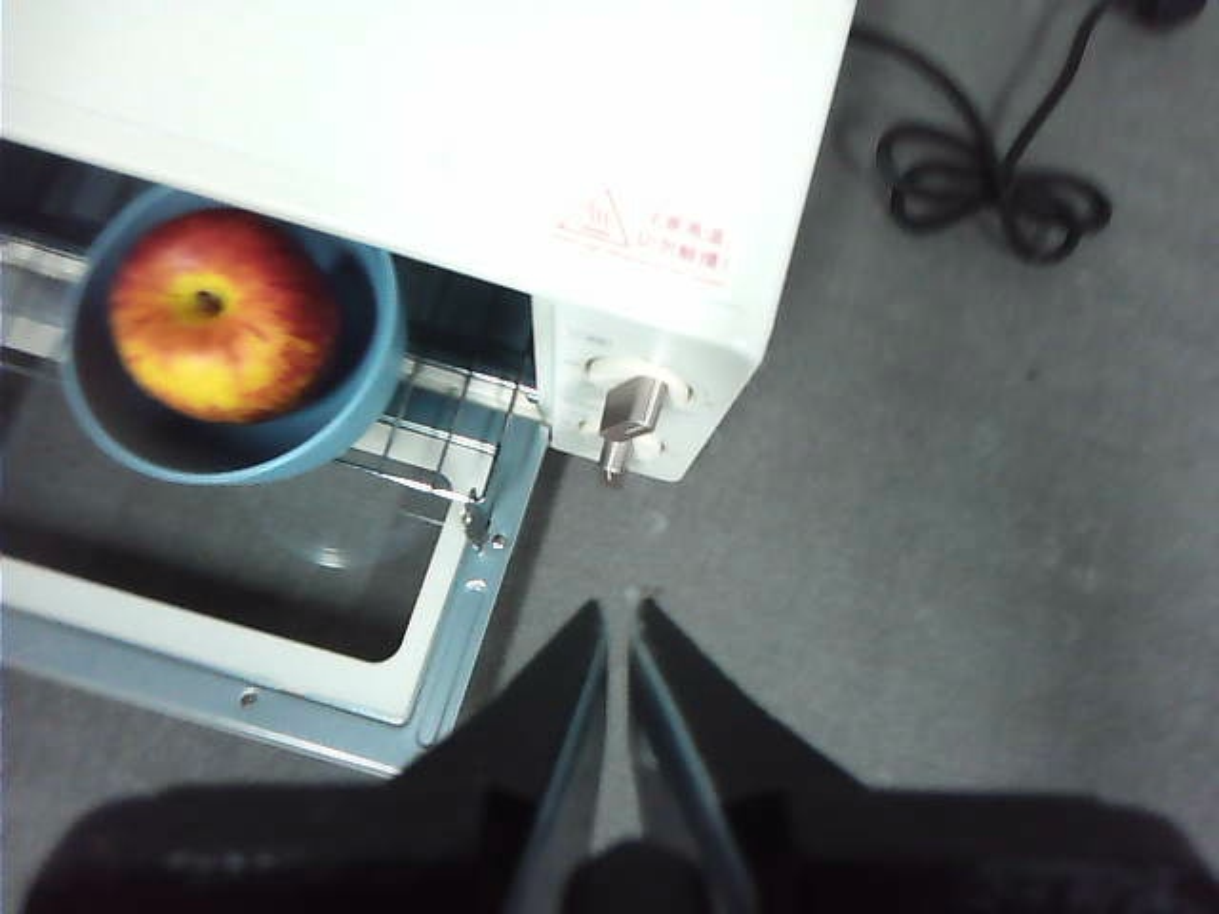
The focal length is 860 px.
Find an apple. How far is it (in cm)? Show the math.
Pixel: (221, 309)
Edges: (162, 402), (283, 233)
Size in the image = √((283 − 162)² + (402 − 233)²) = 208 px
Physical size ≈ 7.1 cm
Depth = focal length × physical size / size in the image = 860 × 7.1 / 208 = 29.4 cm
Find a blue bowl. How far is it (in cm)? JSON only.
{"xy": [166, 446], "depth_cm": 30.1}
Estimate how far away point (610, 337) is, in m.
0.261
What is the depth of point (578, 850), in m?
0.099
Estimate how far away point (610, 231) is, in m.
0.249
